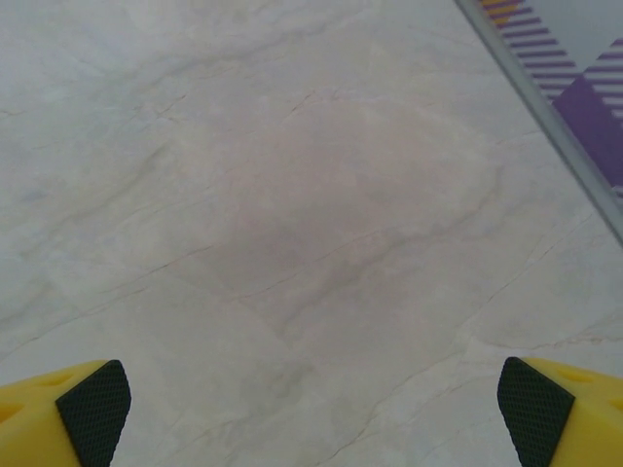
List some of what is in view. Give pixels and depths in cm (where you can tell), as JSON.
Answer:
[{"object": "purple-checked wall", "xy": [599, 126], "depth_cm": 29.7}, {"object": "grey frame strip", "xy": [545, 107]}]

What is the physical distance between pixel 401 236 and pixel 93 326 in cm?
16.8

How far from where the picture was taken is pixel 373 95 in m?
0.254

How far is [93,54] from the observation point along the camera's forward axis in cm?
24.6

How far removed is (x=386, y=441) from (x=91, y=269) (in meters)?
0.170

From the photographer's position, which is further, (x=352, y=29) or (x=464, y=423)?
(x=352, y=29)

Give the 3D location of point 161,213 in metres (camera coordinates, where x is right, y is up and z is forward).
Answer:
(-0.081, 0.012, 0.211)

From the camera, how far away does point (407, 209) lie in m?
0.225

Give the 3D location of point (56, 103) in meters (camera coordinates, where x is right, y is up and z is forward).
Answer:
(-0.152, 0.080, 0.231)

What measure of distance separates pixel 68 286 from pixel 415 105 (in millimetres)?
232

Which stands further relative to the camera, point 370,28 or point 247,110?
point 370,28

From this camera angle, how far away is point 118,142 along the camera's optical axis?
0.225 metres

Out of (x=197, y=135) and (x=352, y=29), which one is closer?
(x=197, y=135)

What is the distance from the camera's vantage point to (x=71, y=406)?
0.241 feet

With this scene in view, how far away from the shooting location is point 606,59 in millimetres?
282

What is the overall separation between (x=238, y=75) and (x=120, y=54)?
7.8 centimetres

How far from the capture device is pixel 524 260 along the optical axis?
0.721ft

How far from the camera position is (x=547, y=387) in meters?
0.075
